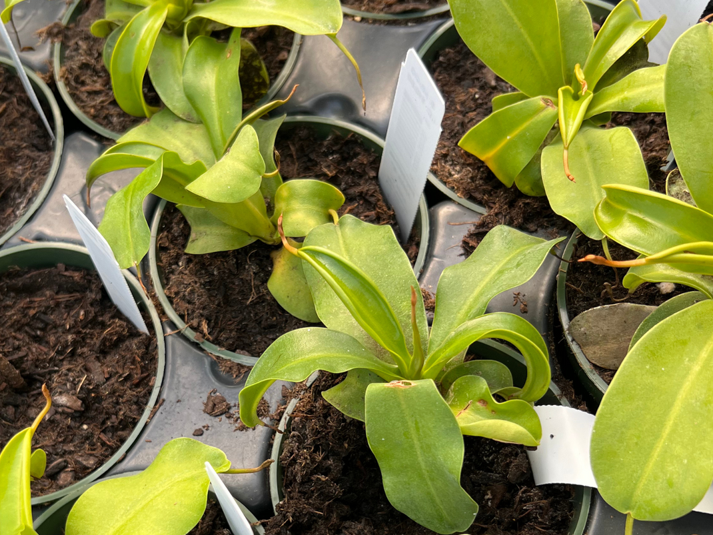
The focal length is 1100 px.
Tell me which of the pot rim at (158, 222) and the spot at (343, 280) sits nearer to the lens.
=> the spot at (343, 280)
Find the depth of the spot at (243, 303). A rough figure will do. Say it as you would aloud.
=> forty centimetres
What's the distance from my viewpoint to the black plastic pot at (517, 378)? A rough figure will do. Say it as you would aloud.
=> thirty-seven centimetres
